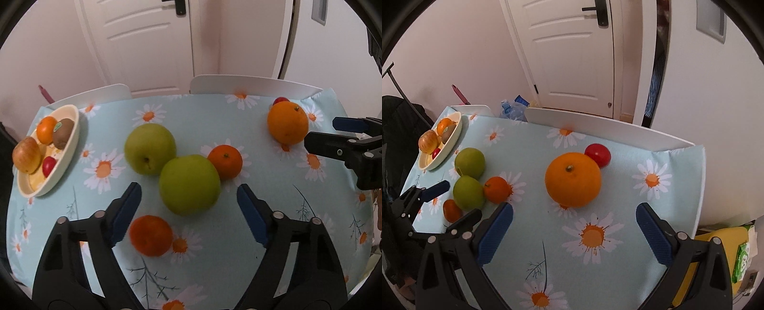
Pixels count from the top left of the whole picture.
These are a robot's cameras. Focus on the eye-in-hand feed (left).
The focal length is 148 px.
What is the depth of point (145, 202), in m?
0.142
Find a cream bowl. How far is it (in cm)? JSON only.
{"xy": [69, 152], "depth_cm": 15.7}
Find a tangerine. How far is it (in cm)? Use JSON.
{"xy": [224, 161], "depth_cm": 13.1}
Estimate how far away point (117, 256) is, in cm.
10.5
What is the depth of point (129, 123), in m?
0.209
